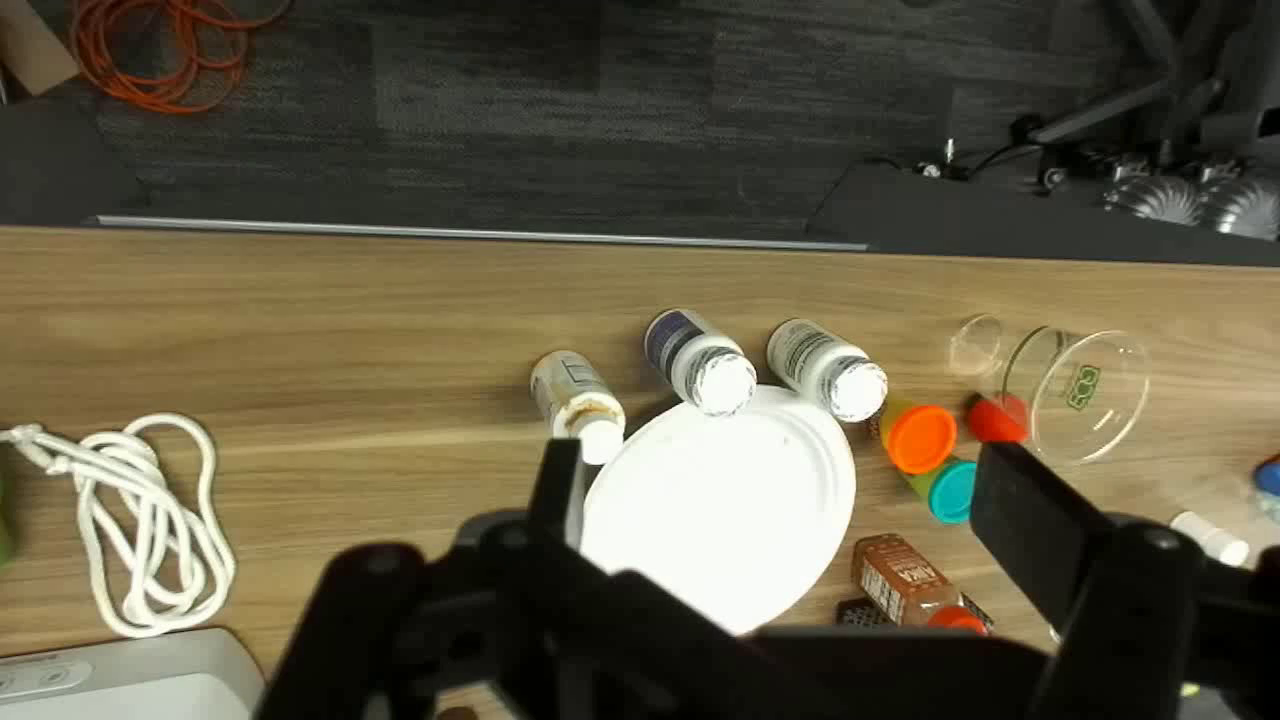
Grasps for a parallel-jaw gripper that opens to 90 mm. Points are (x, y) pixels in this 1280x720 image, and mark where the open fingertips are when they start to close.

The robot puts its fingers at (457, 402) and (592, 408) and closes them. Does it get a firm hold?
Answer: No

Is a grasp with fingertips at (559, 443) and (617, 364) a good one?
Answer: Yes

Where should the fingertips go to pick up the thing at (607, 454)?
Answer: [[541, 433], [628, 384]]

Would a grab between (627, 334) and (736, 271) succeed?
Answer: No

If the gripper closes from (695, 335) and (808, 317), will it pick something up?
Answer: No

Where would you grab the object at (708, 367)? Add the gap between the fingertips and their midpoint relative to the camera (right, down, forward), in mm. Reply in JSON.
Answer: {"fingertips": [[663, 404], [739, 324]], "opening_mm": 67, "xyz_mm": [35, 0, 443]}

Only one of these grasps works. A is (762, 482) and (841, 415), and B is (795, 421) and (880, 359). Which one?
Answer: B

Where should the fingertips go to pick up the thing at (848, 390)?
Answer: [[802, 415], [862, 331]]

